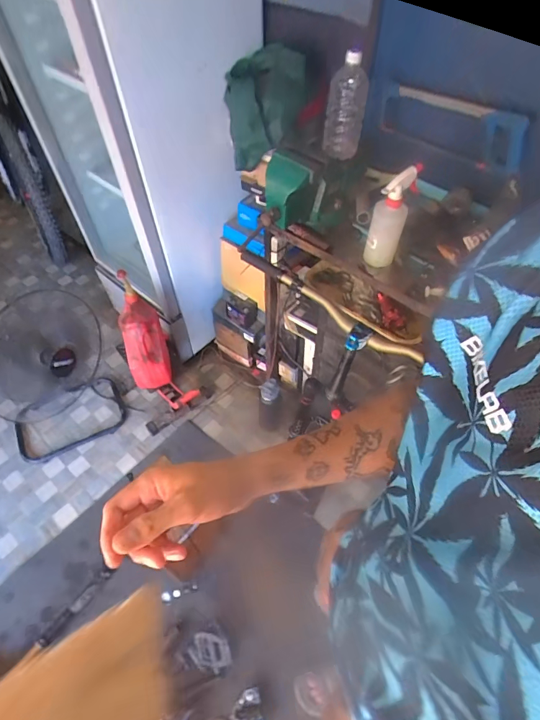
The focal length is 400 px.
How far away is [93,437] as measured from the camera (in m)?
1.674

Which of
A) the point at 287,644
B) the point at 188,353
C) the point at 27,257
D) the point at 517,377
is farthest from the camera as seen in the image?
the point at 27,257

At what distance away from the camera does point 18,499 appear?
153.4cm

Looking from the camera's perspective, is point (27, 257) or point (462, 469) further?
point (27, 257)

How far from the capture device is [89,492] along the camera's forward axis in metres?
1.559

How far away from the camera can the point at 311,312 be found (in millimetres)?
1395

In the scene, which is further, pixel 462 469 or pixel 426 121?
pixel 426 121

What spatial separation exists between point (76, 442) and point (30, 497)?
0.255m

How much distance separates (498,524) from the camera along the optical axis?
0.842ft

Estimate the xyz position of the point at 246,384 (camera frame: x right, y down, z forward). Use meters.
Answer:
(-0.104, 0.108, 1.796)

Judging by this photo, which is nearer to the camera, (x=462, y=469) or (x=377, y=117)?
(x=462, y=469)

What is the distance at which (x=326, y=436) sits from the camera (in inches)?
17.20

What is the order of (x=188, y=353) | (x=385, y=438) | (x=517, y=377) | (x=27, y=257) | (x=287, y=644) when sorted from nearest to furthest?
(x=517, y=377) → (x=385, y=438) → (x=287, y=644) → (x=188, y=353) → (x=27, y=257)

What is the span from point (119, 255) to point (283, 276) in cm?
103.7

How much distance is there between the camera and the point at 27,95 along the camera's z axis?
1.295 meters

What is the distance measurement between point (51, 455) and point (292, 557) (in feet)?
3.366

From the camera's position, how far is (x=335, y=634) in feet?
1.724

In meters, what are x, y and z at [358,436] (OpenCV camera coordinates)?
(0.098, 0.085, 0.446)

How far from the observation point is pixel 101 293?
2.263 metres

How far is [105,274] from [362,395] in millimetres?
1293

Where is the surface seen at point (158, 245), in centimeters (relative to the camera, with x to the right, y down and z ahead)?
(-38.1, -39.1, 138.2)

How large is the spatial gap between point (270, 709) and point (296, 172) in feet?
4.752

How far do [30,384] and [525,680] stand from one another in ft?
6.788
